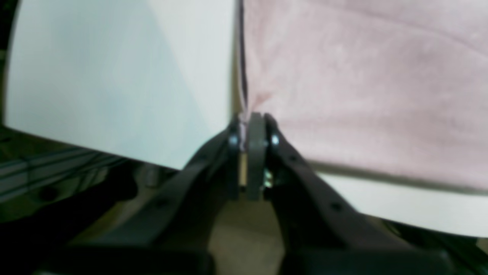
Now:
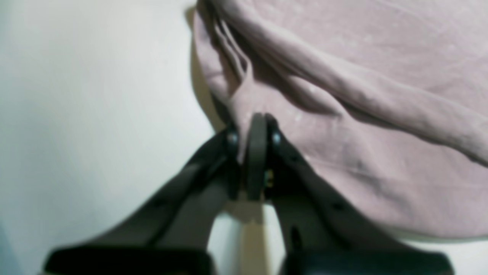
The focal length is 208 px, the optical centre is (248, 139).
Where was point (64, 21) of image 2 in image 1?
out of view
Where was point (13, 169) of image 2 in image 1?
out of view
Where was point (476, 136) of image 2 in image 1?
out of view
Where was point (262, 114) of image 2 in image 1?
moved
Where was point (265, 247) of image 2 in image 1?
out of view
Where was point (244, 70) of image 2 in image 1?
out of view
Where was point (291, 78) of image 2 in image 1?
out of view
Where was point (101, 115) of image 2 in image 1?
out of view
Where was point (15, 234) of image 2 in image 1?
out of view
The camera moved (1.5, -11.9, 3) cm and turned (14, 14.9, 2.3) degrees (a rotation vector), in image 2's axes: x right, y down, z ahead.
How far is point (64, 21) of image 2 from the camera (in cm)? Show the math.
Same point in image 1: out of view, so can't triangulate
Depth ≈ 11.6 cm
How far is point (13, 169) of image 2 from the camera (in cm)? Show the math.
Same point in image 1: out of view, so can't triangulate
Depth ≈ 10.3 cm
